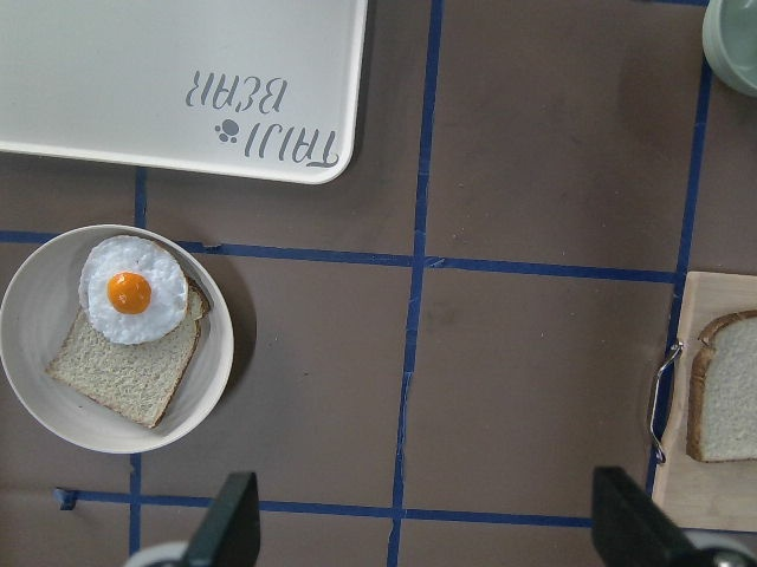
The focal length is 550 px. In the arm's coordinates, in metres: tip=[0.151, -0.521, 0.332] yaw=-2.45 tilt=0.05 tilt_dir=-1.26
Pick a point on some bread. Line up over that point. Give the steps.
Bread: pixel (722, 434)
Going straight down, the gripper lands at: (388, 324)
Offset right in the picture ~ 0.292 m
Offset up in the picture ~ -0.103 m
Picture right, in the arm's axes = (cos(yaw), sin(yaw)) = (cos(-2.45), sin(-2.45)) = (-0.770, -0.638)
Picture up, in the arm's axes = (-sin(yaw), cos(yaw)) = (0.638, -0.770)
Move = offset right * picture right + offset up * picture up = 0.292 * (-0.770, -0.638) + (-0.103) * (0.638, -0.770) = (-0.291, -0.107) m
Goal = tip + move = (0.151, -0.521) + (-0.291, -0.107) = (-0.140, -0.628) m
Distance to move = sqrt((-0.291)**2 + (-0.107)**2) = 0.310 m
Already lined up (within 0.02 m)? 0.310 >= 0.02, so no
